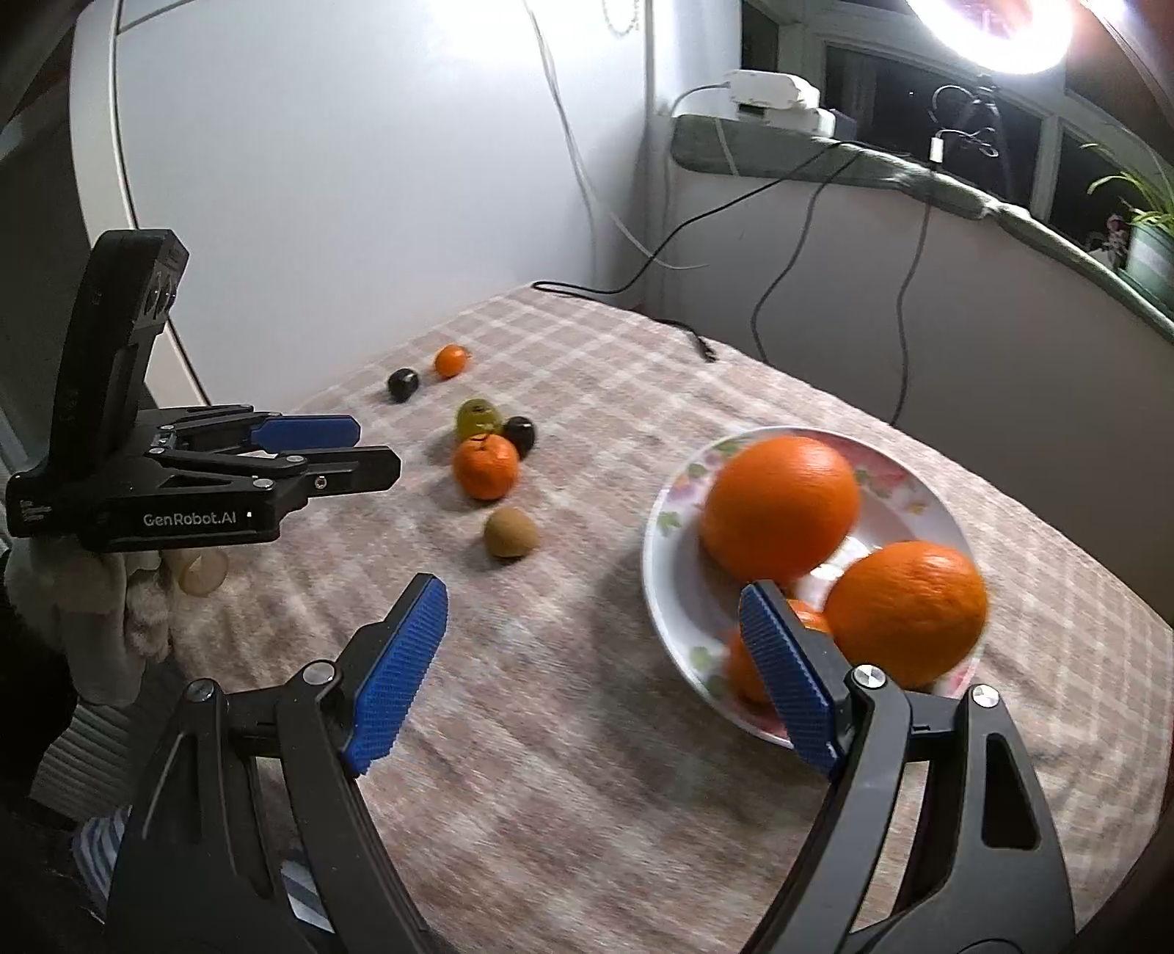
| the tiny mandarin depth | 338 mm |
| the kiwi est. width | 28 mm |
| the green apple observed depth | 268 mm |
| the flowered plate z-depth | 204 mm |
